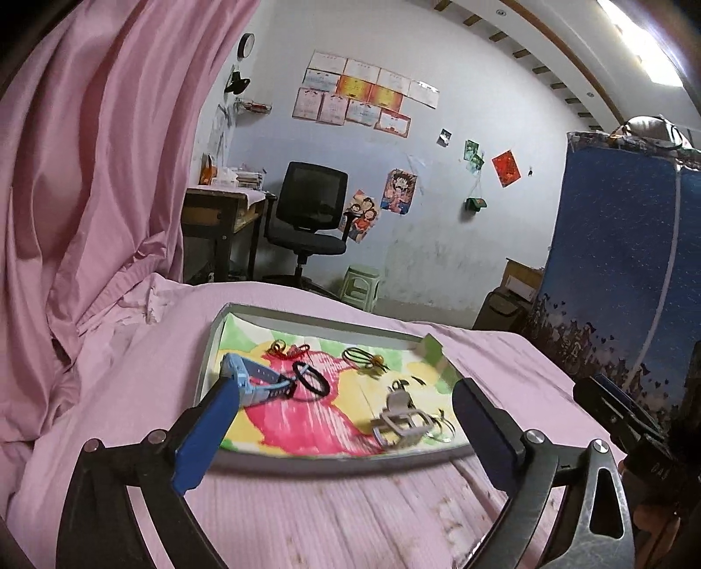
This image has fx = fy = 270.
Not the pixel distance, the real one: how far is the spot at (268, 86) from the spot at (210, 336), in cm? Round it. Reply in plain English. The 3D distance between the spot at (268, 86) and the spot at (210, 336) comes to 213 centimetres.
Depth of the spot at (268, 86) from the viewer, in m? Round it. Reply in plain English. Measured from the camera, the spot at (268, 86) is 1.48 metres away.
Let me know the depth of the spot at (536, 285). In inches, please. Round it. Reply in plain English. From where the picture was taken, the spot at (536, 285) is about 52 inches away.
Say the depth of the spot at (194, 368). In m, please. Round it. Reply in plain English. The spot at (194, 368) is at a depth of 0.26 metres.
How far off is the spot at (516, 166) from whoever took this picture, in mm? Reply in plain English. In camera coordinates, the spot at (516, 166) has a depth of 2067 millimetres.
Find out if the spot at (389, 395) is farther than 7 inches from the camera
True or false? True.
